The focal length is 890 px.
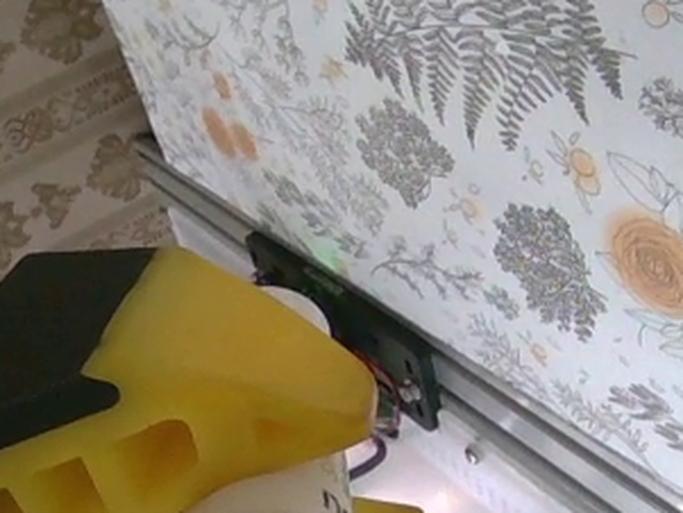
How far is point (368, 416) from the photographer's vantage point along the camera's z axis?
120 mm

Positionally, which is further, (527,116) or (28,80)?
(28,80)

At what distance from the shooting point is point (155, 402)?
108 millimetres

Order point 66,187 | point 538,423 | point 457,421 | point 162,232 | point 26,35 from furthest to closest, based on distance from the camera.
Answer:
point 162,232
point 66,187
point 26,35
point 457,421
point 538,423

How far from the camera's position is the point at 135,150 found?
0.812 metres

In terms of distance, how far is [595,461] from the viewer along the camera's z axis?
1.372ft

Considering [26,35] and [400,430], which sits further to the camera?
[26,35]

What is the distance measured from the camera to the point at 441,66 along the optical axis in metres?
0.358

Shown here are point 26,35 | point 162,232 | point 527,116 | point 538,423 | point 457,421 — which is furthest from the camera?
point 162,232

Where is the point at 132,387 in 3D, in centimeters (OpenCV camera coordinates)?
(-2.6, 1.6, 10.7)

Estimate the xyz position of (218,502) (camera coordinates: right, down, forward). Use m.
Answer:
(-0.016, 0.032, 0.112)

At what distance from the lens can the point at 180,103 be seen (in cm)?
64.3

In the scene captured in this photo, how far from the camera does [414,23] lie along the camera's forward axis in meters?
0.360

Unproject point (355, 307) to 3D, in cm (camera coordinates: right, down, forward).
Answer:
(0.7, 3.1, 54.4)

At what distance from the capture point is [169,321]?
4.60 inches

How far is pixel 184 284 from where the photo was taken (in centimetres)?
12.6

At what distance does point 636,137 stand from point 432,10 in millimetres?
96

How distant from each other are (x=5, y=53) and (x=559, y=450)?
1.777 feet

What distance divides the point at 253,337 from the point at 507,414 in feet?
1.196

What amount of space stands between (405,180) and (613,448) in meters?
0.152

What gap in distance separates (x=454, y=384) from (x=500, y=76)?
0.216 metres

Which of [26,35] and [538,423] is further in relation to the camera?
[26,35]

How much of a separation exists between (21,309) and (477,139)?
0.261m
